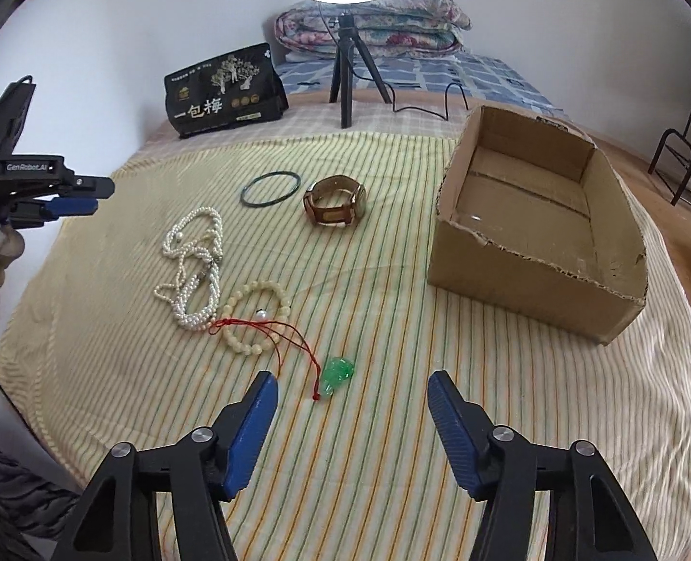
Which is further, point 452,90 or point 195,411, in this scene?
point 452,90

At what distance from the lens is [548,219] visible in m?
0.243

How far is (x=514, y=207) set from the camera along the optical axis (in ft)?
0.829

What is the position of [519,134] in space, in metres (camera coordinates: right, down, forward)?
(0.213, -0.186, 0.291)

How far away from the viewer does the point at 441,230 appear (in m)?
0.169

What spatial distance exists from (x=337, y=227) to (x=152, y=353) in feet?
0.633

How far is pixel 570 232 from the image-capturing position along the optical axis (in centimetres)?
23.0

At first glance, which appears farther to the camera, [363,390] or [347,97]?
[347,97]

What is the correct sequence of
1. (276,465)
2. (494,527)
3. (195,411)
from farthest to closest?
(195,411) → (276,465) → (494,527)

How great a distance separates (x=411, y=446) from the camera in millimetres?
146

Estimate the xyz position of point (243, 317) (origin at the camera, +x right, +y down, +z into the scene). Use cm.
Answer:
(-7.7, 2.7, 21.4)

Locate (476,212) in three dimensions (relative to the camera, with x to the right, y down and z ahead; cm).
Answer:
(12.0, -6.4, 25.0)

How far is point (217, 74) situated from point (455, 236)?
521mm

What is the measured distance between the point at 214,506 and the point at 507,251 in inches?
6.67

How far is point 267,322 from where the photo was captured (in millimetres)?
206

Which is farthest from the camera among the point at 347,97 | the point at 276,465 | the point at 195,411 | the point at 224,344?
the point at 347,97

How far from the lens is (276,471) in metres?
0.144

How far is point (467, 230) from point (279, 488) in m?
0.183

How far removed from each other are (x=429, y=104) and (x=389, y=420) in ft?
1.691

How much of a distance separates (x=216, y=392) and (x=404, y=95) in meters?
0.578

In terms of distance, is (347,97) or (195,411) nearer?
(195,411)

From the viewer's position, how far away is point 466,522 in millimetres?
113

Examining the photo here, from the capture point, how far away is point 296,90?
61.9 centimetres
